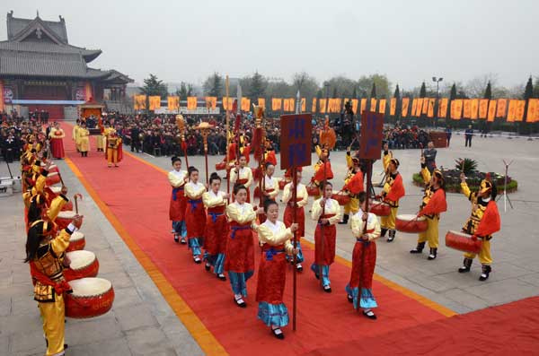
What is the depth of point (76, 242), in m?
6.074
